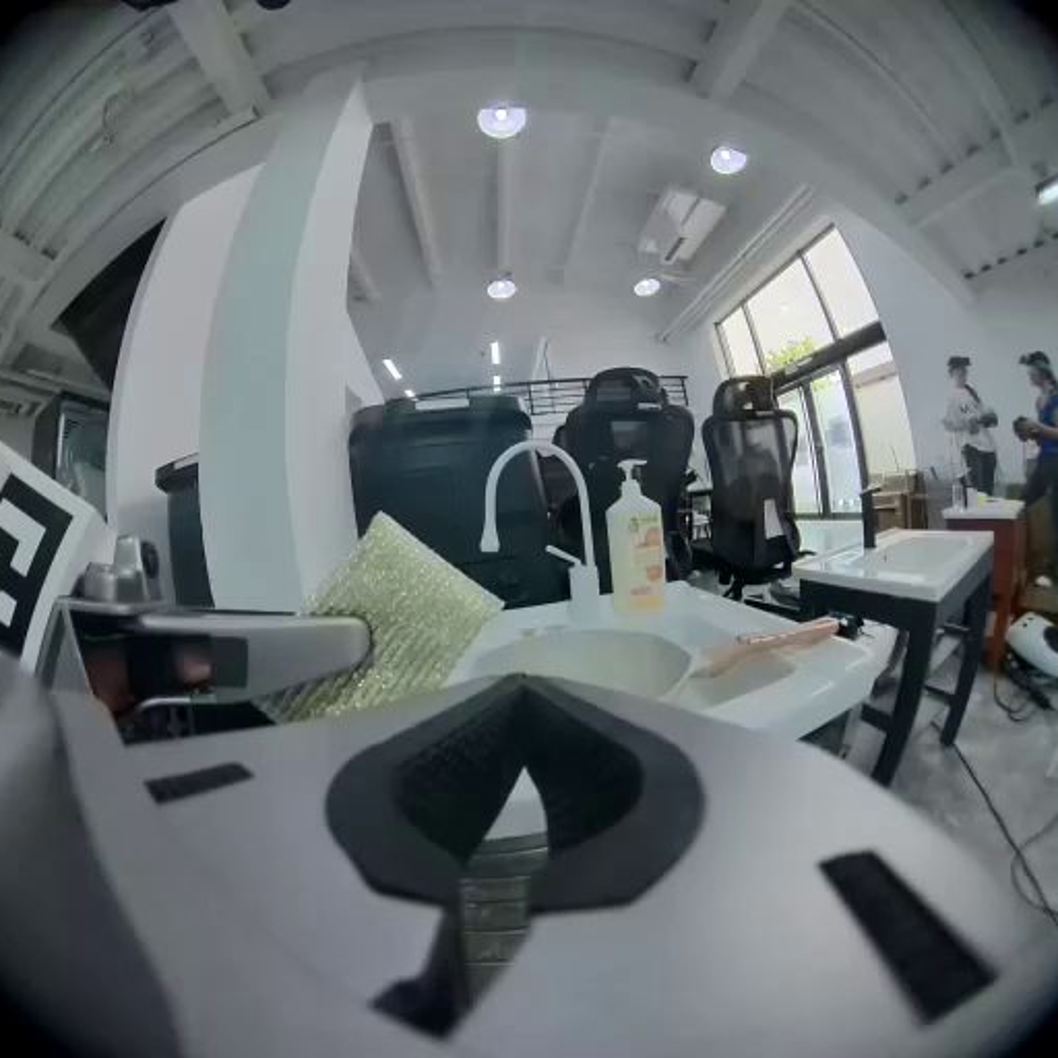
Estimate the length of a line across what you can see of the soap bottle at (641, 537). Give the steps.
True size ≈ 10.4 cm
Edge pixels: (608, 537), (662, 537)
Size in the image = 662 - 608 = 54 px
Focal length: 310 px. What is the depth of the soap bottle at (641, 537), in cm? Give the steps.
Depth = focal length · true size / size in the image = 310 · 10.4 / 54 = 59.7 cm
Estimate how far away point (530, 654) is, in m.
0.513
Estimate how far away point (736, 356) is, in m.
4.683
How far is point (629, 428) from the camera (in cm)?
93.5
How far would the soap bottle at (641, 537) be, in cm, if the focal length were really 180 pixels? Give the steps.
Depth = focal length · true size / size in the image = 180 · 10.4 / 54 = 34.7 cm
